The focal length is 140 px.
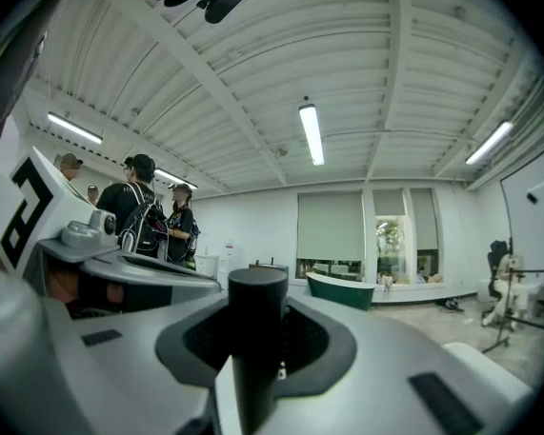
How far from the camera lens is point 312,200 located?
11.257 feet

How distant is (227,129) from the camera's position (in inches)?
78.74

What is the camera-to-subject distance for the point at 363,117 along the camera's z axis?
5.276ft

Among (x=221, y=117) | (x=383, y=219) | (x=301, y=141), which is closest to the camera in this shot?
(x=221, y=117)

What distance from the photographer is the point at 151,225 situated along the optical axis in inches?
28.07

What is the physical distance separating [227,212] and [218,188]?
0.742 m

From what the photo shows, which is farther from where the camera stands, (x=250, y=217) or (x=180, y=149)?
(x=250, y=217)

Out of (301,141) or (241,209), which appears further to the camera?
(241,209)

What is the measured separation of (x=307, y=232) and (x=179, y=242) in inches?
105.21

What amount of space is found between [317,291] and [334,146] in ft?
8.330

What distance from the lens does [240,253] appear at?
3699 millimetres

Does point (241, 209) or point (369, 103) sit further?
point (241, 209)

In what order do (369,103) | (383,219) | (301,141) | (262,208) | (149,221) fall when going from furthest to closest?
(262,208) → (383,219) → (301,141) → (369,103) → (149,221)

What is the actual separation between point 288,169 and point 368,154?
65.06 inches

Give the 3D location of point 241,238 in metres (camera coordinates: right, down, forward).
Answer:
(-0.814, 0.565, 3.780)

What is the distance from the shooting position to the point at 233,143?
2316mm

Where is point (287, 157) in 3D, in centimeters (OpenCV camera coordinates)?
(30.7, -117.1, 270.6)

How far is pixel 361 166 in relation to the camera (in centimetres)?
274.0

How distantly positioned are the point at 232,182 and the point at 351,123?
120.67 inches

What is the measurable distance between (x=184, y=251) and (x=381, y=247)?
3.603 metres

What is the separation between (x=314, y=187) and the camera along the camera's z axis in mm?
3397

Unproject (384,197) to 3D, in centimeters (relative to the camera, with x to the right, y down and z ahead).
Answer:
(254.0, -45.3, 283.4)

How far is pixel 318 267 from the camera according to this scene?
122.55 inches
